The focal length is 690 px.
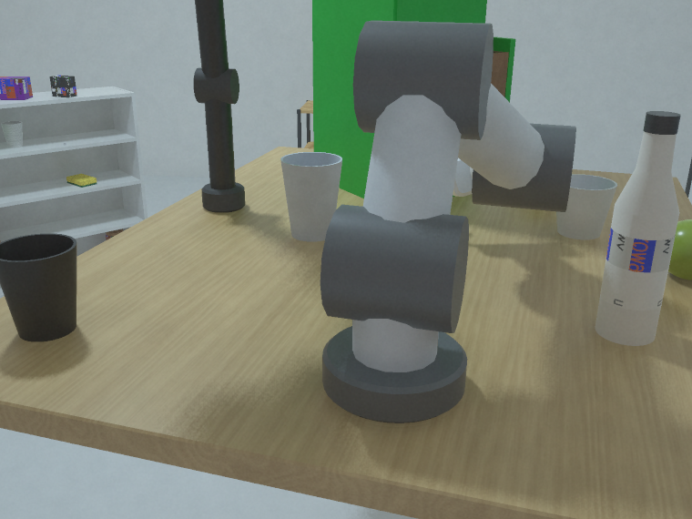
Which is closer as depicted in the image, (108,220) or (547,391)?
(547,391)

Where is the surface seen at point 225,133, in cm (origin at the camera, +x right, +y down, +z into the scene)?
(-18.7, -19.5, 106.9)

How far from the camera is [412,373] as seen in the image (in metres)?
0.584

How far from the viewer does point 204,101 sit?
3.461 feet

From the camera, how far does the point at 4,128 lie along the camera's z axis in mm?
2405

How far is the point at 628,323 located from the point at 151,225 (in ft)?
2.247

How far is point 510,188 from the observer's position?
0.780m

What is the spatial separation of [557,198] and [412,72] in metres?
0.285

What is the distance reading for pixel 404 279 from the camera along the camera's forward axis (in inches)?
21.30

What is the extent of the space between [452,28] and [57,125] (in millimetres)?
2376

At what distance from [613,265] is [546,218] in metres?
0.407

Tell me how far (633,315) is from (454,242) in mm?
266

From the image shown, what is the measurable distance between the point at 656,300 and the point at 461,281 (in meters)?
0.237

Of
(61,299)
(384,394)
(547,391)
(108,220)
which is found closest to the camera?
(384,394)

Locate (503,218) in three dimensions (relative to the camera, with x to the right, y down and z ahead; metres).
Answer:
(0.247, -0.064, 1.084)

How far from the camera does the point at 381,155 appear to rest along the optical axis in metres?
0.582

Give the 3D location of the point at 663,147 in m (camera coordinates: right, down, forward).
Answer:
(0.297, -0.105, 0.643)

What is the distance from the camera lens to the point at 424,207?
563 mm

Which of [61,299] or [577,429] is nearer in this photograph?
[577,429]

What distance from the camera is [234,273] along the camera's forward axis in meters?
0.872

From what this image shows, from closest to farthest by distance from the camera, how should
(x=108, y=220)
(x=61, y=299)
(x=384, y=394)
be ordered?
(x=384, y=394) → (x=61, y=299) → (x=108, y=220)

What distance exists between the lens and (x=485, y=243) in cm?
98.1
